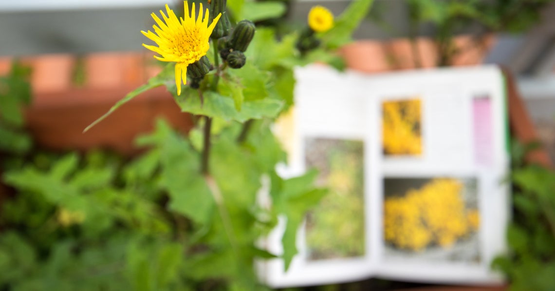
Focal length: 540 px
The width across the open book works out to 29.2 cm.
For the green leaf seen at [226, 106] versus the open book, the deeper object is the open book.
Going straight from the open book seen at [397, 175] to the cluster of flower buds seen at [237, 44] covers 38.6 cm.
